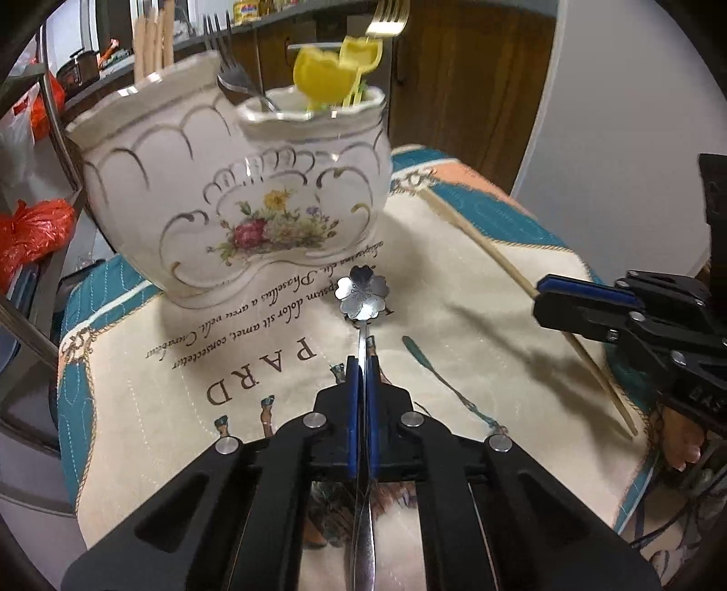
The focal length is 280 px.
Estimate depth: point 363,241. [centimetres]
17.4
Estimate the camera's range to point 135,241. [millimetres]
93
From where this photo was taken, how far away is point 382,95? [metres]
0.119
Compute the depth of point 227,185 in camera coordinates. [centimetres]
10.5
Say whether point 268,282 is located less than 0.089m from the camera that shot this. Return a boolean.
False
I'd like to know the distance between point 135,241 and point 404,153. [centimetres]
26.7
